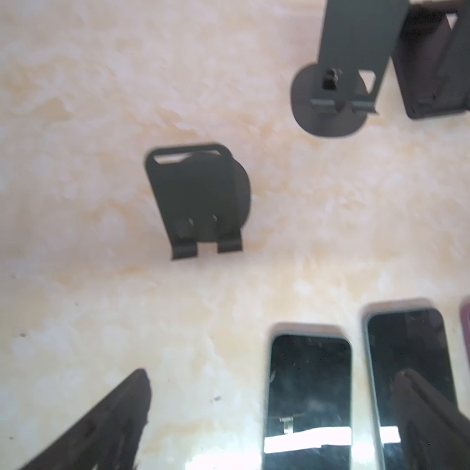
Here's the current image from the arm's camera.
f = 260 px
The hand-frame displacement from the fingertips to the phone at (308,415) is 3.3 cm right, 13.4 cm down and 7.0 cm forward.
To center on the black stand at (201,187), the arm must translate left.
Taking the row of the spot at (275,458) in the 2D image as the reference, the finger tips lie above it.
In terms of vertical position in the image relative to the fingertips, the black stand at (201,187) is further up.
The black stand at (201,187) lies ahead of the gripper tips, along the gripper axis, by 11.6 cm.
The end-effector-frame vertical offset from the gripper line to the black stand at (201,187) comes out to 3.4 cm up.
